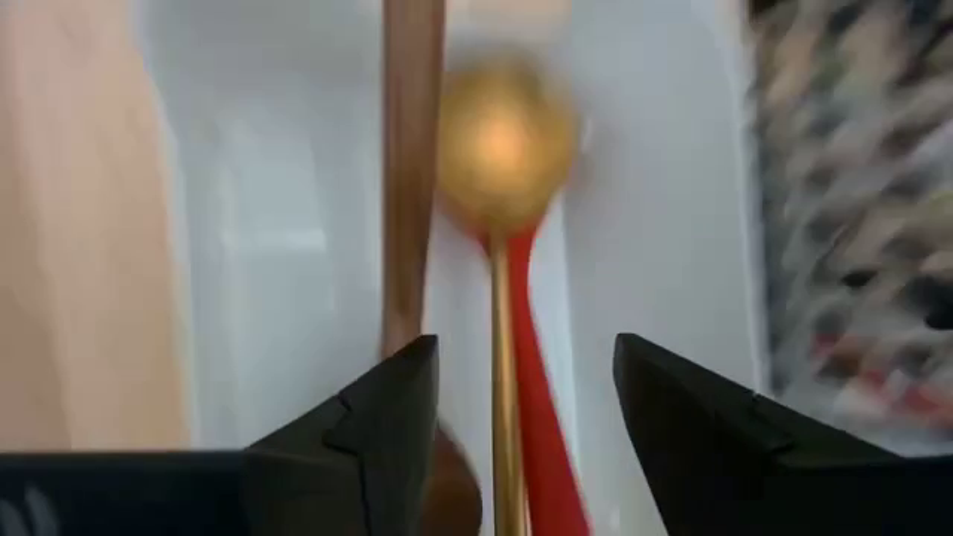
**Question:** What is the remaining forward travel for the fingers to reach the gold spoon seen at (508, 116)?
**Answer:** Roughly 6 cm ahead of the tips.

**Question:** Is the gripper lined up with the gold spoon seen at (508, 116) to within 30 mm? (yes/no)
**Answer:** no

